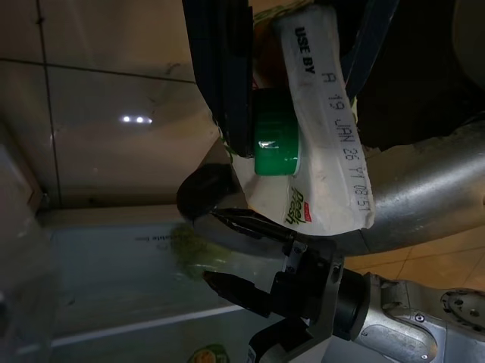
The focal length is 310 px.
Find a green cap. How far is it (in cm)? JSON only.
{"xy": [274, 144], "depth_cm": 8.3}
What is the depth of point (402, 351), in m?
0.24
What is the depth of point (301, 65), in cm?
6.8
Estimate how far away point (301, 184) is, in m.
0.09
